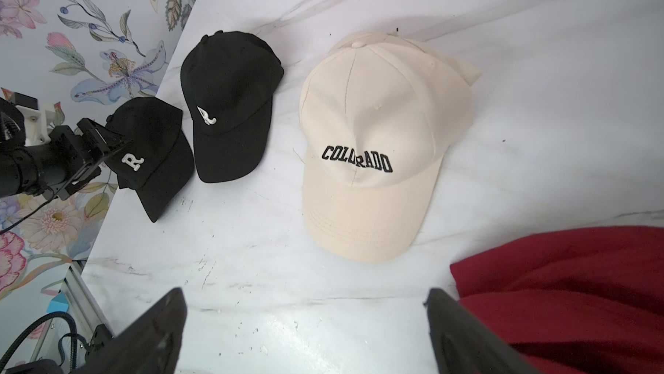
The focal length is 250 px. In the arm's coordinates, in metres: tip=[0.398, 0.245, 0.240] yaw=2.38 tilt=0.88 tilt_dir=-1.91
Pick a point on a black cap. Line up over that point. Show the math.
Black cap: pixel (231, 69)
Where the gripper would land: (392, 268)
Offset right in the picture ≈ -0.187 m
Offset up in the picture ≈ 0.253 m
Picture right, in the arm's axes = (cos(yaw), sin(yaw)) = (cos(2.38), sin(2.38)) = (-0.724, 0.690)
Picture up, in the arm's axes = (-sin(yaw), cos(yaw)) = (-0.690, -0.724)
Move = offset right × picture right + offset up × picture up = -0.187 × (-0.724, 0.690) + 0.253 × (-0.690, -0.724) = (-0.039, -0.312) m
New position = tip + move = (0.398, 0.245) + (-0.039, -0.312) = (0.359, -0.067) m
Distance to move = √((-0.039)² + (-0.312)²) = 0.314 m
Lined up before moving (within 0.02 m)? 0.314 ≥ 0.02, so no
